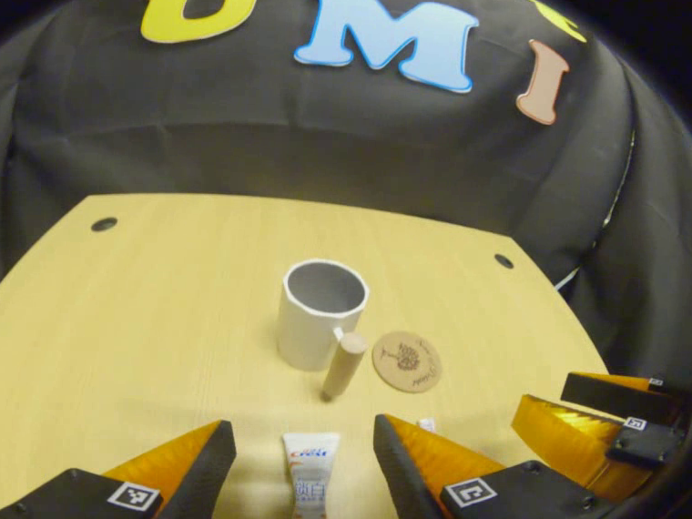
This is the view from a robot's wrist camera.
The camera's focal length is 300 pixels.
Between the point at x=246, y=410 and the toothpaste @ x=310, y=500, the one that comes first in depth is the toothpaste @ x=310, y=500.
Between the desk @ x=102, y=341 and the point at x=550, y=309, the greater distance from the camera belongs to the point at x=550, y=309.
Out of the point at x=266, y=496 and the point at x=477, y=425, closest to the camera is the point at x=266, y=496.
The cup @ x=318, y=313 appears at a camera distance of 0.242 metres.
